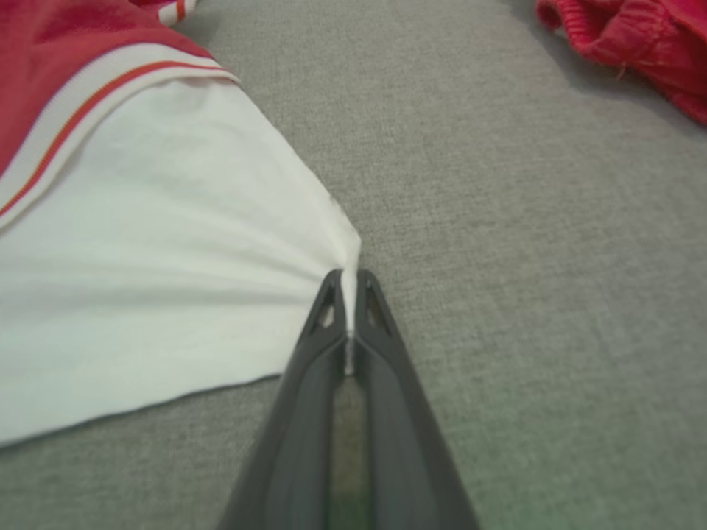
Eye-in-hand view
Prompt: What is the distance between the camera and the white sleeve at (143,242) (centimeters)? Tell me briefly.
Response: Roughly 10.5 centimetres from the viewpoint.

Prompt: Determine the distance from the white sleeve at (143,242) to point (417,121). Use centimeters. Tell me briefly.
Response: Straight line: 10.2 centimetres.

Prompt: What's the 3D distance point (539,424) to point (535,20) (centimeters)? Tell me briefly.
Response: Approximately 19.9 centimetres.

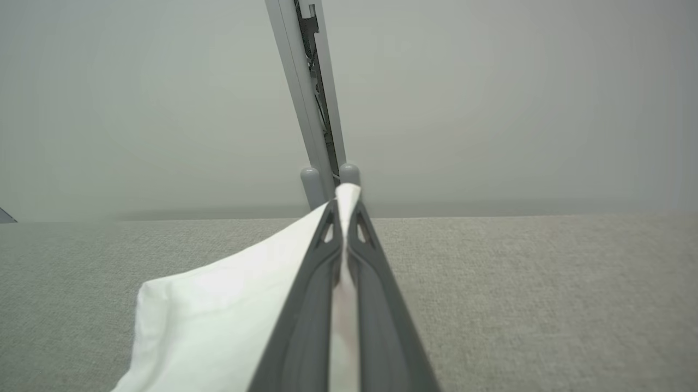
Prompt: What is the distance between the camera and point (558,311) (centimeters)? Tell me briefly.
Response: Roughly 16.4 centimetres from the viewpoint.

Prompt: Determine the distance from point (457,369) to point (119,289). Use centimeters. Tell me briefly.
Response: Straight line: 27.3 centimetres.

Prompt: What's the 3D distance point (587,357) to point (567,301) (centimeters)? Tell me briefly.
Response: Approximately 3.6 centimetres.

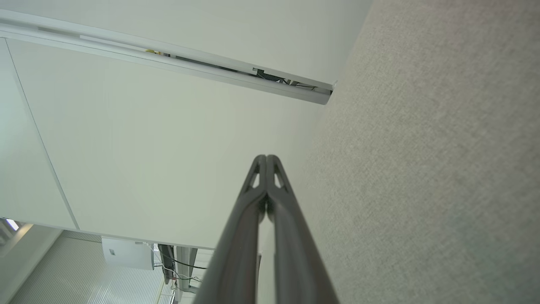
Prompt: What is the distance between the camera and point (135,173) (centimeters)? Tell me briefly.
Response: Roughly 87.1 centimetres from the viewpoint.

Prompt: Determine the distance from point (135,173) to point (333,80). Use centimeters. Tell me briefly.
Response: Straight line: 86.6 centimetres.

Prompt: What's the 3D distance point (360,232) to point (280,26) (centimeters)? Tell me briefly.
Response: Approximately 56.4 centimetres.

